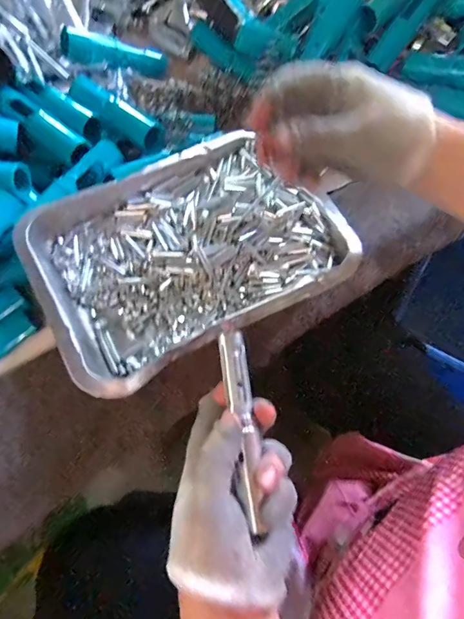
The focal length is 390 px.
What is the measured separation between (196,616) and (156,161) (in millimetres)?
352

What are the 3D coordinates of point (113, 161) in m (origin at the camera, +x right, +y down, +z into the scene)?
(-0.111, -0.138, 0.365)

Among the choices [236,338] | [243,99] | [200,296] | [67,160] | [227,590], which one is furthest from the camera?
[243,99]

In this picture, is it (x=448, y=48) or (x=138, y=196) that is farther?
(x=448, y=48)

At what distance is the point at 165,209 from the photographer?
353mm

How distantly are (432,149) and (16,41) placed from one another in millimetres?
446

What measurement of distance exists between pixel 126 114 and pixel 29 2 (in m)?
0.21

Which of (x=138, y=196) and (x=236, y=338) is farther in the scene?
(x=138, y=196)

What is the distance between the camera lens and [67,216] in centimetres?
34.5

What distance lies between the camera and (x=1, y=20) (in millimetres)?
423

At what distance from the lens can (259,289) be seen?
0.33m

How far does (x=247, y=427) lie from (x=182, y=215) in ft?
0.64

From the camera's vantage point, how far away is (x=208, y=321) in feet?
1.05

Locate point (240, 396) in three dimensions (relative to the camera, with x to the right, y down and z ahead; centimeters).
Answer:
(0.6, 5.8, 26.4)

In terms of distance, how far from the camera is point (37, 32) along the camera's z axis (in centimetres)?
44.5

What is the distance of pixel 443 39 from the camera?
1.514ft

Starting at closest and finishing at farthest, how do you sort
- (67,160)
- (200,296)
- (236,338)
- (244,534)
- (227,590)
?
(227,590) → (244,534) → (236,338) → (200,296) → (67,160)

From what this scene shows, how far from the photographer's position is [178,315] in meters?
0.33

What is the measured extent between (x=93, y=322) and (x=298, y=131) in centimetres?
20.7

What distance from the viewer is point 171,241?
0.34m

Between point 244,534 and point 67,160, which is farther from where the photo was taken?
point 67,160

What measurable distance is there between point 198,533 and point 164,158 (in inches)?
12.36

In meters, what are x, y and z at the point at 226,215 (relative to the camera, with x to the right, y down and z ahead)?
(-0.005, -0.084, 0.351)
